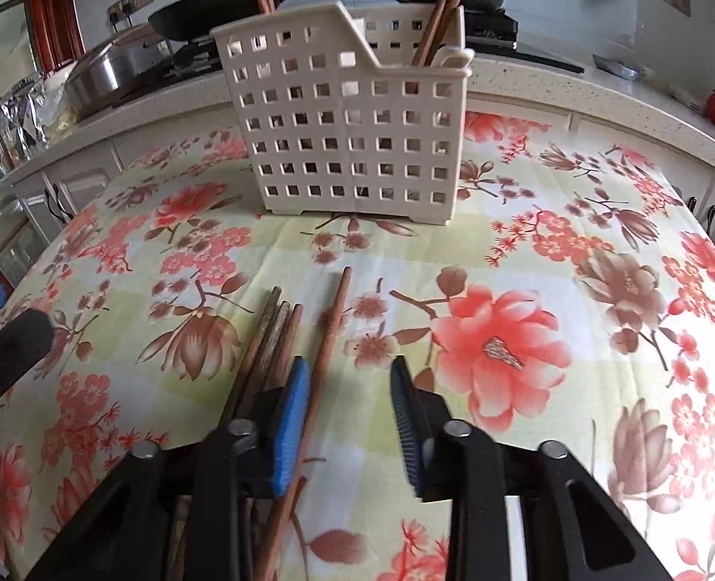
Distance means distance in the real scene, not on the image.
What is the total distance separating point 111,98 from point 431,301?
96.1 centimetres

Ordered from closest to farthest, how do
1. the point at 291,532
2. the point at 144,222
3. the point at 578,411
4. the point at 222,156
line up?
the point at 291,532, the point at 578,411, the point at 144,222, the point at 222,156

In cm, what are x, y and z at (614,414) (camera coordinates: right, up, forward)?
(12.8, -6.1, 11.5)

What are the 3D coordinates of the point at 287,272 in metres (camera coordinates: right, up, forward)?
(-0.044, 0.011, 0.199)

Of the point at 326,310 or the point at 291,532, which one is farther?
the point at 326,310

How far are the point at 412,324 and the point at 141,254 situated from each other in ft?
0.75

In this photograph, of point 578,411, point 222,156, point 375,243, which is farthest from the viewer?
point 222,156

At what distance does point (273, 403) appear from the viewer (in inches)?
3.61

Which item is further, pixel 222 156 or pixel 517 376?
pixel 222 156

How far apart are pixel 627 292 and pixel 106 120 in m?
0.71

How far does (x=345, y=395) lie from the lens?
5.59 inches

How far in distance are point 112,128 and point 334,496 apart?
2.001 ft

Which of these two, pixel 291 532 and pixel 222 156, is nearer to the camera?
pixel 291 532

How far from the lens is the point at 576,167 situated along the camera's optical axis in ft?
0.91

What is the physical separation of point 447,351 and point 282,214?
16.3cm

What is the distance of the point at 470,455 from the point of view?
0.06 meters

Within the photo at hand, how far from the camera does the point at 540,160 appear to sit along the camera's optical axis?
0.29 m

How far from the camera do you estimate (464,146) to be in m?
0.31

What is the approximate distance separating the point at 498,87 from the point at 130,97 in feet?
2.10

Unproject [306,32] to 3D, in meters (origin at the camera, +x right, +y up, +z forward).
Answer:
(-0.027, 0.139, 0.133)

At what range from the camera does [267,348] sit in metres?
0.16

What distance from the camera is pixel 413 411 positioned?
0.280 ft

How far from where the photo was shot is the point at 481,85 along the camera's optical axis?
275 mm
